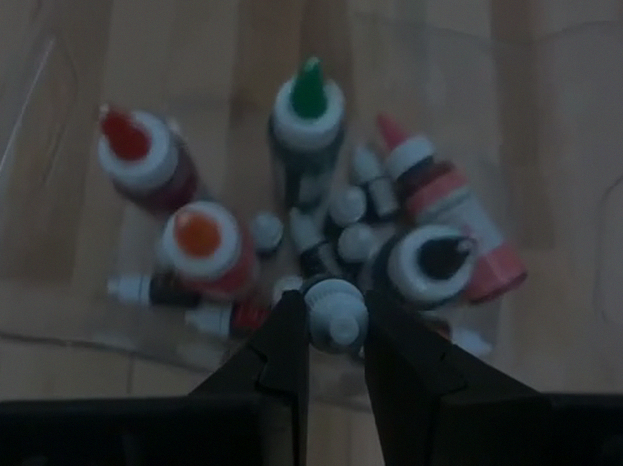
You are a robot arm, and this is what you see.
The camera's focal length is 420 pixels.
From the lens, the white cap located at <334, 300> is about four inches away.
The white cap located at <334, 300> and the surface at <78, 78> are eleven inches apart.
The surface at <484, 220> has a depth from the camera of nine inches.
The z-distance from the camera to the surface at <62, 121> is ten inches.
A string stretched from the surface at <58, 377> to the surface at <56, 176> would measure five inches.
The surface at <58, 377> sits nine inches from the camera.
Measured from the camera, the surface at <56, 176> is ten inches away.
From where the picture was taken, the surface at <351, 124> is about eleven inches away.
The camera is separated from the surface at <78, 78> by eleven inches.
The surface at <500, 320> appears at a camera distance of ten inches.
